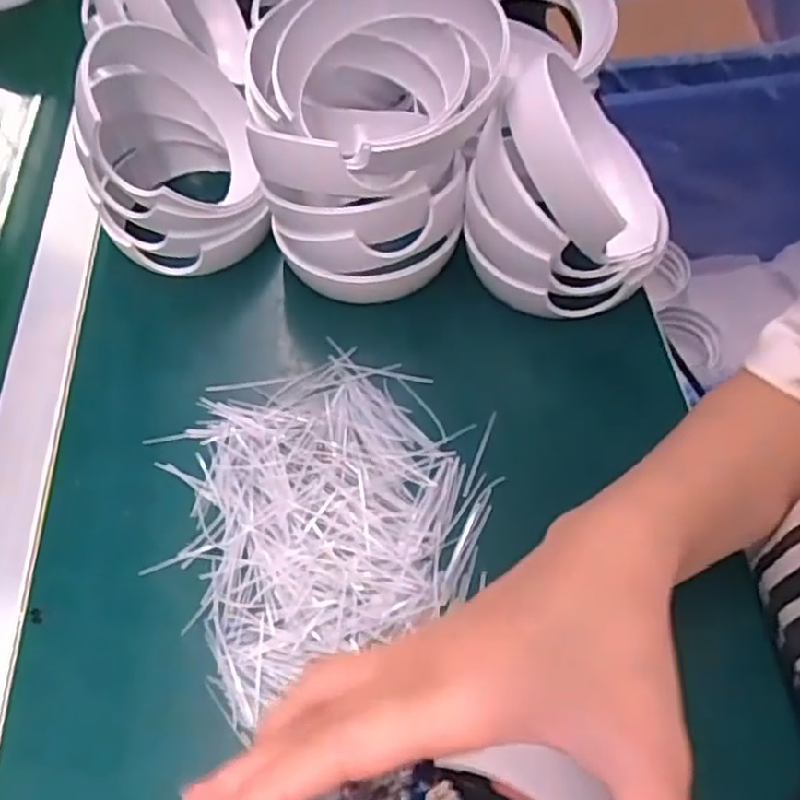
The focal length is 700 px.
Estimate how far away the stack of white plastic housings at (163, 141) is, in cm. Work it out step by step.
Opposite edges: (131, 23), (187, 278)
Real span ≈ 16.2 cm
Span in the image = √((187 - 131)² + (278 - 23)²) = 261 px
Depth = focal length × real span / span in the image = 700 × 16.2 / 261 = 43.4 cm
